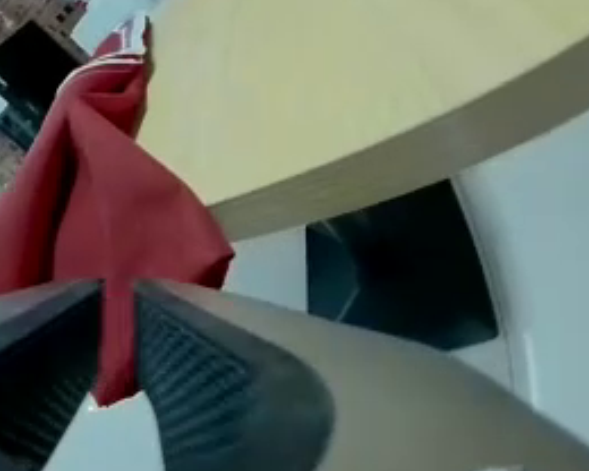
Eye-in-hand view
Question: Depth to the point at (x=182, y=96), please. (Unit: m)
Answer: 0.240

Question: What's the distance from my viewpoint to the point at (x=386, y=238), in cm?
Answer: 89.7

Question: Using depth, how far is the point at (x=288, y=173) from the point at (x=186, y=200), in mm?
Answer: 51

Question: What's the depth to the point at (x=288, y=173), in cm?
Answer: 14.2

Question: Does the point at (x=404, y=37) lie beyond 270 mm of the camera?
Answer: No

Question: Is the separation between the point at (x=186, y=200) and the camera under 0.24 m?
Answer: Yes

